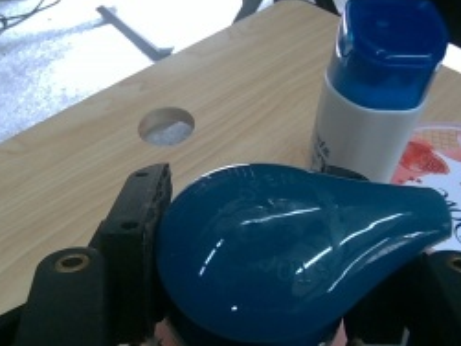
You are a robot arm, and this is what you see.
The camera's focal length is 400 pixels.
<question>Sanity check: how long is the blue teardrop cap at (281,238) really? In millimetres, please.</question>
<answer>Roughly 50 mm.</answer>
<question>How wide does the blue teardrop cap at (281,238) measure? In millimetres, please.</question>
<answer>Around 32 mm, I'd say.</answer>
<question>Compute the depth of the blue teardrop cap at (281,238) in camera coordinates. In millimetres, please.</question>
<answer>It's 73 mm away.</answer>
